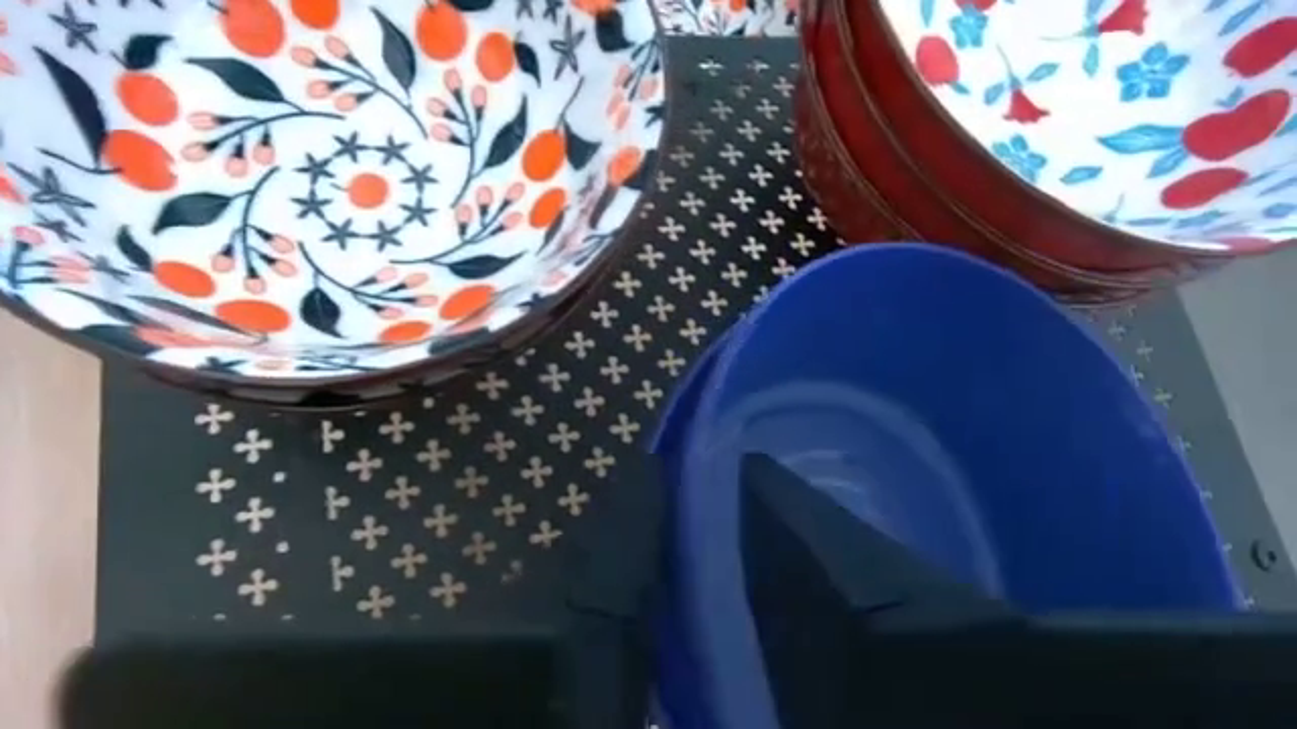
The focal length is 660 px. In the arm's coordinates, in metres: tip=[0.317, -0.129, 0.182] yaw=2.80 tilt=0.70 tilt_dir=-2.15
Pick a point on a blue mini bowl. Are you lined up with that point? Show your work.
Blue mini bowl: at (906, 375)
Spot straight below the gripper: (636, 518)
Gap right in the picture ~ 0.055 m
Gap up in the picture ~ 0.029 m
Picture right, in the arm's axes = (cos(yaw), sin(yaw)) = (cos(2.80), sin(2.80)) = (-0.942, 0.335)
Picture up, in the arm's axes = (-sin(yaw), cos(yaw)) = (-0.335, -0.942)
Move = gap right * picture right + gap up * picture up = 0.055 * (-0.942, 0.335) + 0.029 * (-0.335, -0.942) = (-0.062, -0.009) m
Target = tip + move = (0.317, -0.129) + (-0.062, -0.009) = (0.255, -0.138) m
Length of the move = sqrt((-0.062)**2 + (-0.009)**2) = 0.063 m
Lined up (within 0.02 m)? 0.063 >= 0.02, so no
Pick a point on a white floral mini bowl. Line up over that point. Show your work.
White floral mini bowl: at (1119, 94)
Spot straight below the gripper: (636, 518)
Gap right in the picture ~ 0.135 m
Gap up in the picture ~ 0.119 m
Picture right, in the arm's axes = (cos(yaw), sin(yaw)) = (cos(2.80), sin(2.80)) = (-0.942, 0.335)
Picture up, in the arm's axes = (-sin(yaw), cos(yaw)) = (-0.335, -0.942)
Move = gap right * picture right + gap up * picture up = 0.135 * (-0.942, 0.335) + 0.119 * (-0.335, -0.942) = (-0.167, -0.067) m
Target = tip + move = (0.317, -0.129) + (-0.167, -0.067) = (0.150, -0.196) m
Length of the move = sqrt((-0.167)**2 + (-0.067)**2) = 0.180 m
Lined up before the move (within 0.02 m)? 0.180 >= 0.02, so no
